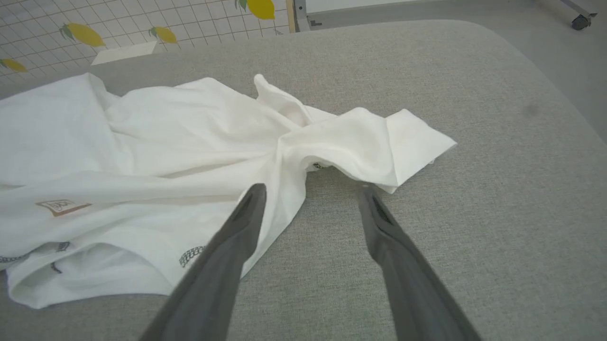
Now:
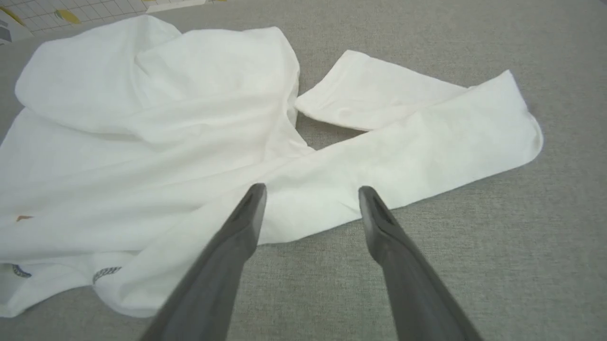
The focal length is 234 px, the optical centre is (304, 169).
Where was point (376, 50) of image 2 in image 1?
[295, 93]
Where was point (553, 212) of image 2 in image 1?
[443, 221]
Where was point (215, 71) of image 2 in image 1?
[144, 125]
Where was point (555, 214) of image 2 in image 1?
[444, 223]
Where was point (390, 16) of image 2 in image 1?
[307, 61]
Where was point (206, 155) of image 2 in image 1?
[136, 206]
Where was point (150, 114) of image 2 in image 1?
[80, 173]
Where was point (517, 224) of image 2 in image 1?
[412, 236]
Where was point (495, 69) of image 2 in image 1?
[393, 101]
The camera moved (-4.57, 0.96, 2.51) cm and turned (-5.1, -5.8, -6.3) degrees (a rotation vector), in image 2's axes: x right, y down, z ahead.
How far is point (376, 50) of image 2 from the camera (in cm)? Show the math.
Same point in image 1: (295, 93)
Lens distortion: small
With the camera's turn undone = (295, 93) rotated by (5.1, 5.8, 6.3) degrees = (329, 70)
Parallax in x = 329 - 376 = -47 px
Pixels from centre = 329 - 304 = 25 px
Depth = (focal length * move right - pixels from centre * move ahead) / parallax = (234 * (-4.57) - 25 * 2.51) / (-47) = (-1069.38 - 62.75) / (-47) = -1132.13 / (-47) = 24.1 cm
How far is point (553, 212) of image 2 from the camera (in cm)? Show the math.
Same point in image 1: (443, 221)
Lens distortion: too large to triangulate
Estimated depth ≈ 15.7 cm
